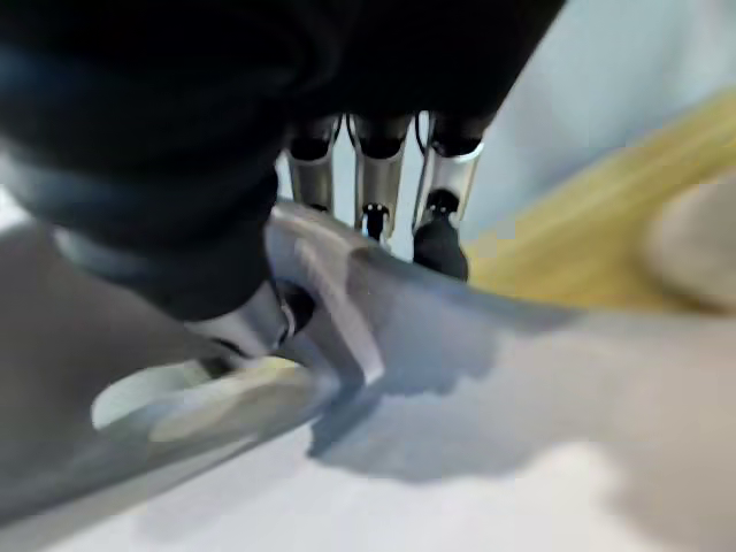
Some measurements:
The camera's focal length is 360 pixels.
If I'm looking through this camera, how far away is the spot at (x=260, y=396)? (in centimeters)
13.3
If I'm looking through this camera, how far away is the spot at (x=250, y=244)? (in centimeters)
6.8
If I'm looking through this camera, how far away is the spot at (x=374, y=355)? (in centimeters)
12.6
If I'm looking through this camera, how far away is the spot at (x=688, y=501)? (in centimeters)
9.7
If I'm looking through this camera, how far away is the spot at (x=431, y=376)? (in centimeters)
12.1
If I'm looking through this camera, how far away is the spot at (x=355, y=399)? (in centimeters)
12.7
